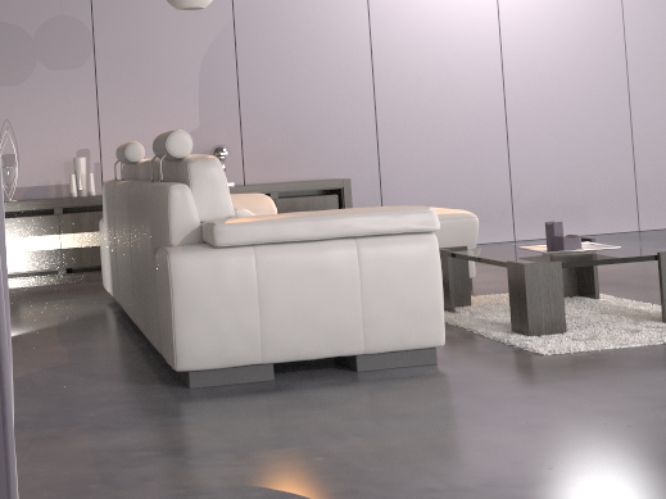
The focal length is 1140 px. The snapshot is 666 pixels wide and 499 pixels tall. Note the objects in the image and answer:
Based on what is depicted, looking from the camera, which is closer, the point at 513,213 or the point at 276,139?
the point at 276,139

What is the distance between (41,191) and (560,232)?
161 inches

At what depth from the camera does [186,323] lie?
145 inches

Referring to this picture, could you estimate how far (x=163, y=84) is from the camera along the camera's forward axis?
7801mm

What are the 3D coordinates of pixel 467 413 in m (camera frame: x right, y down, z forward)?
(0.36, 0.44, 3.23)

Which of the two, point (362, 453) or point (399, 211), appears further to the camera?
point (399, 211)

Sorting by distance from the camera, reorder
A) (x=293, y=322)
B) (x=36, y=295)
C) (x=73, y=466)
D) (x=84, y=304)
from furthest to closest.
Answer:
(x=36, y=295) > (x=84, y=304) > (x=293, y=322) > (x=73, y=466)

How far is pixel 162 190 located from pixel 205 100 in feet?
13.5

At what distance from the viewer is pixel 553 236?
471 cm

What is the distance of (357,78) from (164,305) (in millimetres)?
4710

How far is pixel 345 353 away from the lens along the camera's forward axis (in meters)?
3.85

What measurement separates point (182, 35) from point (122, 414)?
4861mm

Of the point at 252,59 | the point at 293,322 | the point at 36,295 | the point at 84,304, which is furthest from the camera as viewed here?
the point at 252,59

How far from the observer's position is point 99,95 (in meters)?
7.68

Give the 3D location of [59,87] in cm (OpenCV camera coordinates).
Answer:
(-187, -110, 761)

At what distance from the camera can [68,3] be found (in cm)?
758

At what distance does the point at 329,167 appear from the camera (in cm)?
817

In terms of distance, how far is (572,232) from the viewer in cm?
872

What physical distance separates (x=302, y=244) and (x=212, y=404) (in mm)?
637

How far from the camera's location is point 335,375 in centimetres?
386

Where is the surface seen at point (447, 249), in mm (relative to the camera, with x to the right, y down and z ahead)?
(504, -5, 5183)

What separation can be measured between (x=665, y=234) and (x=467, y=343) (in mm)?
4609

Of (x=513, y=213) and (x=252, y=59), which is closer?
(x=252, y=59)
